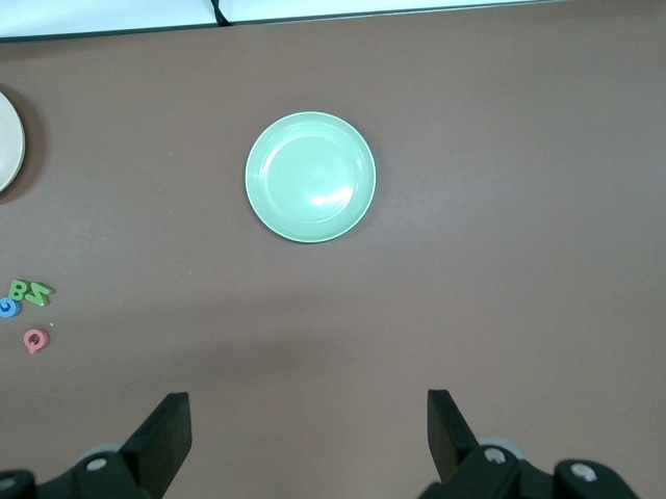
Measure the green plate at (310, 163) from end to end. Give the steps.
Real size: about 19.9 cm
Endpoints: (310, 111), (310, 242)
Size in the image = 242 - 111 = 131 px
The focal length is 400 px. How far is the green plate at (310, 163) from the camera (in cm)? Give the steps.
Depth = focal length * real size / size in the image = 400 * 19.9 / 131 = 60.8 cm
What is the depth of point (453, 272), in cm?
63.3
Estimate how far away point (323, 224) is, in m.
0.622
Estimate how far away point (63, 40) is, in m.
0.630
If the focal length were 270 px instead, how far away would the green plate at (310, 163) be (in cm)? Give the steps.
Depth = focal length * real size / size in the image = 270 * 19.9 / 131 = 41.0 cm
